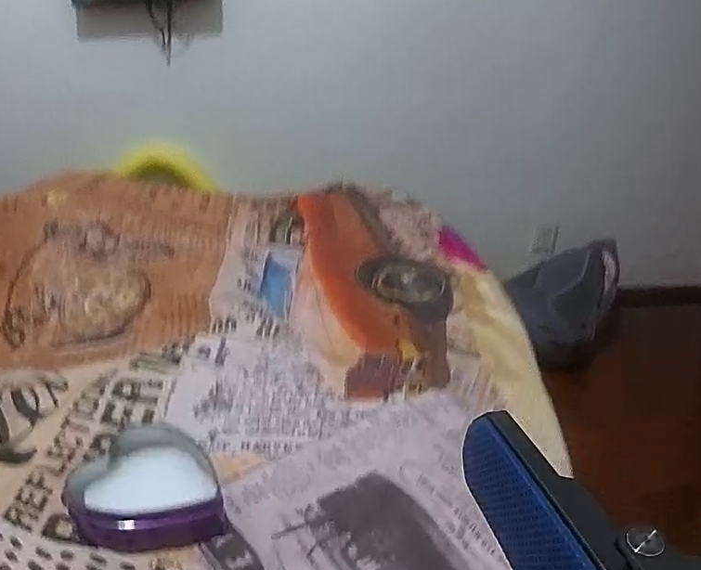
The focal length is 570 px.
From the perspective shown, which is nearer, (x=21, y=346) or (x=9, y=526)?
(x=9, y=526)

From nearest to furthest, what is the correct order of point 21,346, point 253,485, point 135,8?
point 253,485
point 21,346
point 135,8

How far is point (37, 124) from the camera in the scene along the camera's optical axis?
1438 millimetres

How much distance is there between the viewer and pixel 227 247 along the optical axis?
2.661 ft

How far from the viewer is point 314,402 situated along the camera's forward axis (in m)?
0.471

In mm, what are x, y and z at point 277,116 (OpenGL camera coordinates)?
(-193, 466, -1535)

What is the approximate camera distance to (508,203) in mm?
1738

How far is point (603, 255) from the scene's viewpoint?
1596mm

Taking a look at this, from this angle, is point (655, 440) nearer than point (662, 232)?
Yes

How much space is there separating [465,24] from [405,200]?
80.3cm

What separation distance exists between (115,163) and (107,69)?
280 millimetres

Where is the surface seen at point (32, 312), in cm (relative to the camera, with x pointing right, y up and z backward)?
(-41.3, -4.0, -67.2)

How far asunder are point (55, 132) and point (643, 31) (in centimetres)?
185.5

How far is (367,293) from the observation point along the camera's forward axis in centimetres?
81.6

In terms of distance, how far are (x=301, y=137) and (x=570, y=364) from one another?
0.998 meters

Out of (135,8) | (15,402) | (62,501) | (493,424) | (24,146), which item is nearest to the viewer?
(493,424)

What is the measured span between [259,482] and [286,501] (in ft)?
0.098

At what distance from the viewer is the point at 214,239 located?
83.4 centimetres

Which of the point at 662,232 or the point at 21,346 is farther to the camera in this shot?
the point at 662,232

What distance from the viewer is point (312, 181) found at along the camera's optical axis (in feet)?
5.358

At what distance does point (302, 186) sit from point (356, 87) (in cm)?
32.4

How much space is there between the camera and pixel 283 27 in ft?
4.689

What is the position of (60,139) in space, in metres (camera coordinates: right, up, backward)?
(-0.825, 0.424, -1.469)
